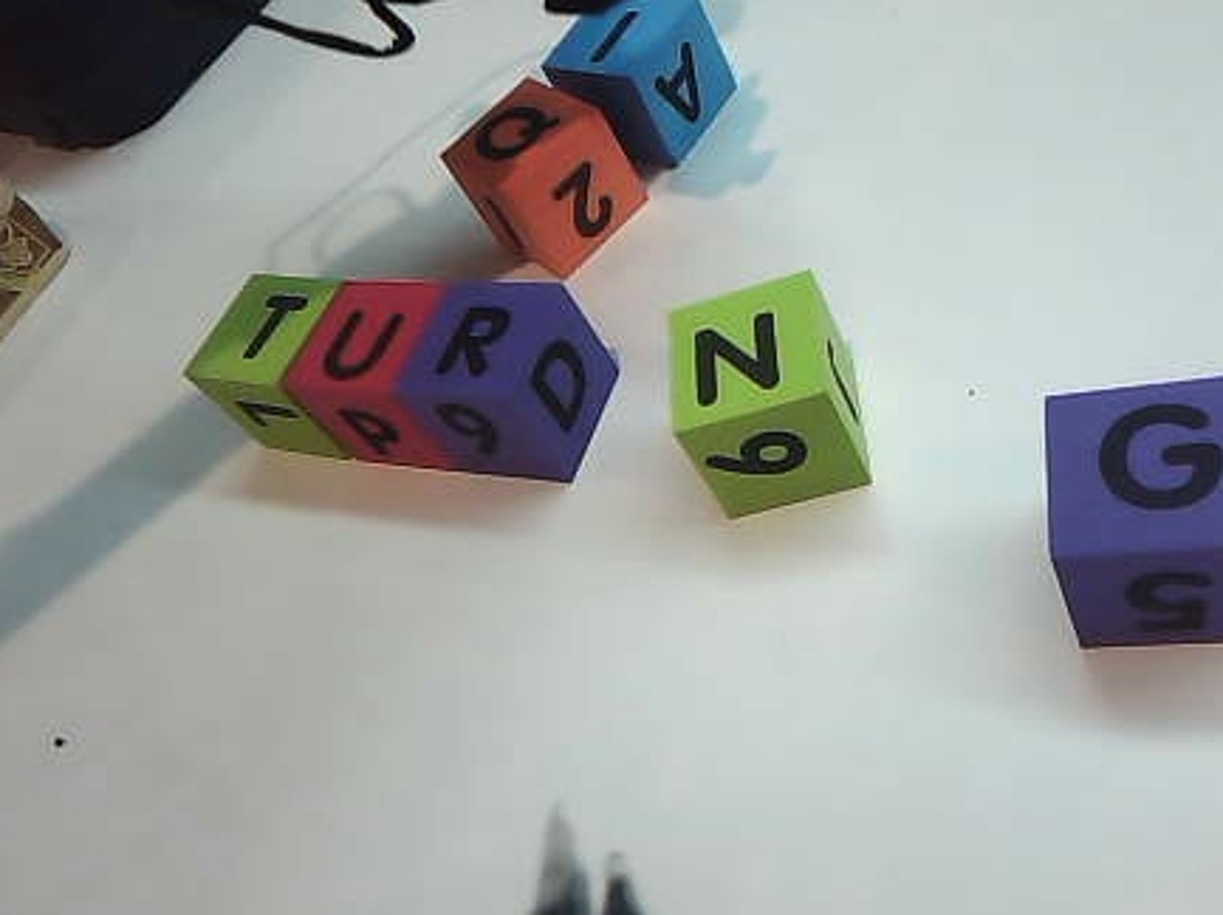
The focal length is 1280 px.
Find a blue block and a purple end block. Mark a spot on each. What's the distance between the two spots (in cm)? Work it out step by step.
Blue block: pixel (648, 63), depth: about 51.0 cm
Purple end block: pixel (1156, 495), depth: about 31.7 cm
Gap across the image: about 20.7 cm
Depth gap = 51.0 - 31.7 = 19.3 cm
Distance = sqrt(gap across the image^2 + depth gap^2) = sqrt(20.7^2 + 19.3^2) = 28.3 cm
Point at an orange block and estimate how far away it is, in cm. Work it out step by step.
Location: (540, 165)
Edges: (493, 112), (607, 237)
Size in the image = sqrt((607 - 493)^2 + (237 - 112)^2) = 169 px
True size: about 6.8 cm
Distance from the camera = focal length * true size / size in the image = 1280 * 6.8 / 169 = 51.5 cm
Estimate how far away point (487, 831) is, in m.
0.39
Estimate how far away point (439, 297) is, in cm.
46.5
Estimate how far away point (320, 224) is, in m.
0.61
